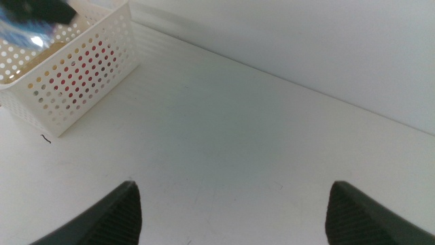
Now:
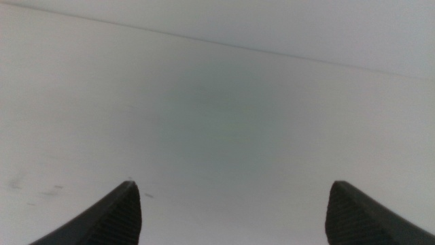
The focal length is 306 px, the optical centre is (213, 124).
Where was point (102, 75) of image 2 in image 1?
[248, 133]
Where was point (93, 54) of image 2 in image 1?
[239, 105]
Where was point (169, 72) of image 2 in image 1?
[313, 139]
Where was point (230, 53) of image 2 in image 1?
[381, 120]
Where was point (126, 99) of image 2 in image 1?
[270, 169]
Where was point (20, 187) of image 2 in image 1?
out of view
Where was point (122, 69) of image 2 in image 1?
[265, 128]
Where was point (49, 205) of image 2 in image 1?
out of view
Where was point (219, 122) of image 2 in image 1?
hidden
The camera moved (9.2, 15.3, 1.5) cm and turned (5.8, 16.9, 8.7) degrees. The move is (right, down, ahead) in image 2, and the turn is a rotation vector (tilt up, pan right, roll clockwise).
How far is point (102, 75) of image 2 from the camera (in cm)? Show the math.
Same point in image 1: (248, 133)
Lens distortion: small
Without the rotation = (248, 133) rotated by (-5.8, -16.9, -8.7) degrees = (161, 166)
Parallax in y = 166 - 75 = 91 px
Pixels from centre = 166 - 124 = 42 px
Depth = (focal length × move down - pixels from centre × move ahead) / parallax = (306 × 15.3 - 42 × 1.5) / 91 = (4681.8 - 63) / 91 = 4618.8 / 91 = 50.8 cm
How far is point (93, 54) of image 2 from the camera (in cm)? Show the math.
Same point in image 1: (239, 105)
Lens distortion: small
Without the rotation = (239, 105) rotated by (-5.8, -16.9, -8.7) degrees = (147, 139)
Parallax in y = 139 - 54 = 85 px
Pixels from centre = 139 - 124 = 15 px
Depth = (focal length × move down - pixels from centre × move ahead) / parallax = (306 × 15.3 - 15 × 1.5) / 85 = (4681.8 - 22.5) / 85 = 4659.3 / 85 = 54.8 cm
